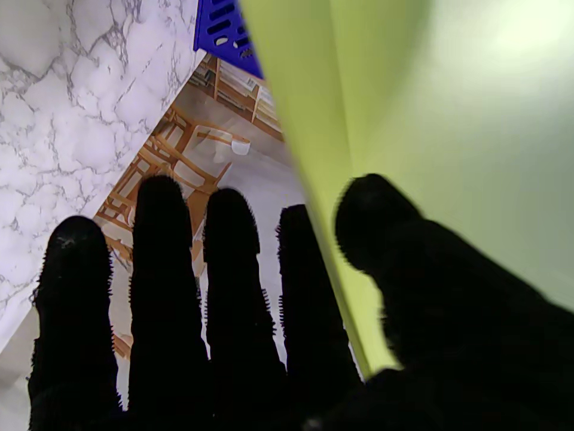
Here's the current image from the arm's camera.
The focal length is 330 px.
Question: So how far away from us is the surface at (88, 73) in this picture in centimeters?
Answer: 29.5

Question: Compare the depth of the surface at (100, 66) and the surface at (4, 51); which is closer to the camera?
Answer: surface at (4, 51)

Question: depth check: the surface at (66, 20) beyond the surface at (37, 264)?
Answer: No.

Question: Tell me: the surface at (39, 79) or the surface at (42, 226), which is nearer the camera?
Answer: surface at (39, 79)

